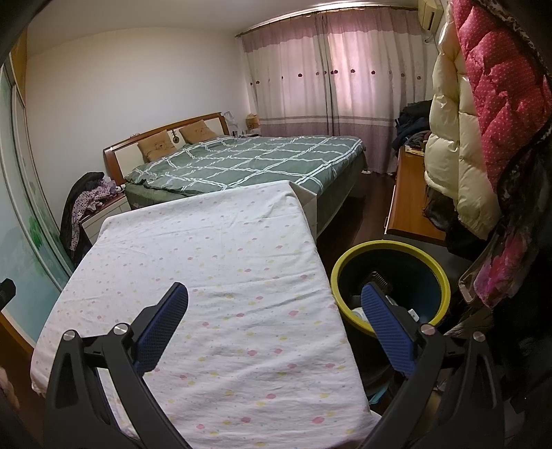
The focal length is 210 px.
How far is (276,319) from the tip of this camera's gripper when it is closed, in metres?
0.15

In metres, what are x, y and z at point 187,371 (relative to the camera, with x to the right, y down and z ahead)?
(-0.102, 0.173, 0.192)

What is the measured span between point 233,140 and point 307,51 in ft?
5.92

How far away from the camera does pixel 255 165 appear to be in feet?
4.94

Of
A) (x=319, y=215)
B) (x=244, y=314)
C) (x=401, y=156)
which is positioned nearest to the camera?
(x=244, y=314)

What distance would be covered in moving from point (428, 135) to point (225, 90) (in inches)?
118.84

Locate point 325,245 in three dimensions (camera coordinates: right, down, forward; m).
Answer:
(0.398, 0.149, 1.614)

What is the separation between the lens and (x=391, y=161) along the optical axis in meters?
2.48

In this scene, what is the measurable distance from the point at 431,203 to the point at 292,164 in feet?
3.13

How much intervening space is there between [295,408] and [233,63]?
4090mm

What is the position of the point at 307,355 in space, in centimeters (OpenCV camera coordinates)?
(3.8, 14.5, 20.3)

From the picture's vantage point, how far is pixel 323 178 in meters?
1.20

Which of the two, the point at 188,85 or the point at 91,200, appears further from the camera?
the point at 188,85

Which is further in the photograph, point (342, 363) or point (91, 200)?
point (91, 200)

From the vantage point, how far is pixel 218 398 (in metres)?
0.16

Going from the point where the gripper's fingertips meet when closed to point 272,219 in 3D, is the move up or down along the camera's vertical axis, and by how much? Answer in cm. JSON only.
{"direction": "up", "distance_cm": 4.9}

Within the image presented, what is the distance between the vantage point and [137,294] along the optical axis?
0.30 meters

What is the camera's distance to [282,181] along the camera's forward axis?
1.905 ft

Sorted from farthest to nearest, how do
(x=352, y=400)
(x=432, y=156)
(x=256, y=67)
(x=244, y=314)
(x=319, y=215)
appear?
(x=256, y=67), (x=319, y=215), (x=432, y=156), (x=244, y=314), (x=352, y=400)

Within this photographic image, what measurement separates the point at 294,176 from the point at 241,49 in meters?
3.36

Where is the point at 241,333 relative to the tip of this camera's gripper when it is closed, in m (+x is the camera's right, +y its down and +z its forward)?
(-0.041, 0.098, 0.110)

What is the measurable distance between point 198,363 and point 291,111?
343.3cm

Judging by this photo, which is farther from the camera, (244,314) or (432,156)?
(432,156)

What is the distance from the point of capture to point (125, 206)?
1.78 meters

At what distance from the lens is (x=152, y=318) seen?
0.245 feet

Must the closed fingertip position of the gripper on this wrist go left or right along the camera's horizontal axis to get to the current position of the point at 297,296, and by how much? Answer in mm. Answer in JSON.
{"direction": "right", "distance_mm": 32}

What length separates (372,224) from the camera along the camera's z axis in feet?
5.73
